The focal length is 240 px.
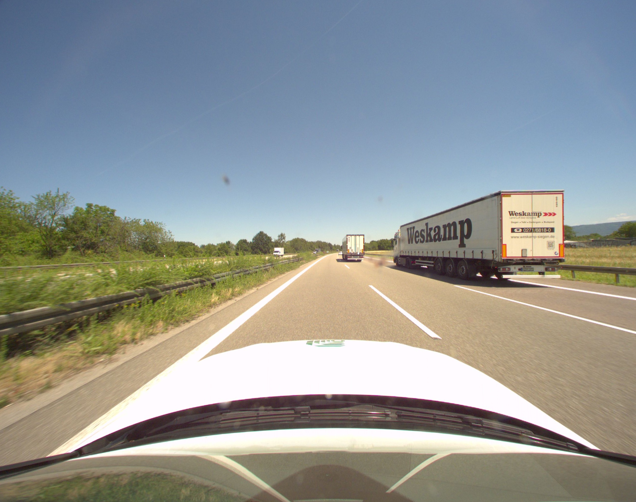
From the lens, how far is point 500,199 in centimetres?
984

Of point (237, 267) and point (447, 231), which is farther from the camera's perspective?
point (447, 231)

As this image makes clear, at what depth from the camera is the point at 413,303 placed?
22.8 ft

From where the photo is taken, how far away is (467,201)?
1217cm

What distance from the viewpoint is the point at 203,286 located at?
8.16 metres

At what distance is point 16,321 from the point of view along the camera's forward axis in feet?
11.0

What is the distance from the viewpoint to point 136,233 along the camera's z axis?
4532cm

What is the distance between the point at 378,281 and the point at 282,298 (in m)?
6.05

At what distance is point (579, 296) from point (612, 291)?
240cm

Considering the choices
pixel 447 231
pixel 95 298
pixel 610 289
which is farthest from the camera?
pixel 447 231

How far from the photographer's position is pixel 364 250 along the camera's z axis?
33644mm

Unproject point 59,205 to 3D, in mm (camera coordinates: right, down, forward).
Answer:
(-33518, -5503, 30298)

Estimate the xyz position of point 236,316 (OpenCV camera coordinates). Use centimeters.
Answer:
(-204, 156, 565)

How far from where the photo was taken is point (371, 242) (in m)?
33.6

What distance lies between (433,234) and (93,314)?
55.4ft

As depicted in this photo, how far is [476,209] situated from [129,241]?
5987cm

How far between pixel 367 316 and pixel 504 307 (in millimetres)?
3817

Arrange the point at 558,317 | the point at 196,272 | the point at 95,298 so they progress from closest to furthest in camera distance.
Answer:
the point at 95,298, the point at 558,317, the point at 196,272

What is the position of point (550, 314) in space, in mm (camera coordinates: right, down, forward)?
(5290, 1497, 5520)

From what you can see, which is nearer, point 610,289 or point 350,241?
point 610,289

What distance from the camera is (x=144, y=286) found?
5.54 m

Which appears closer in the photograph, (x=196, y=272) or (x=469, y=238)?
(x=196, y=272)

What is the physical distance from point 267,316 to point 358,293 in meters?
3.84
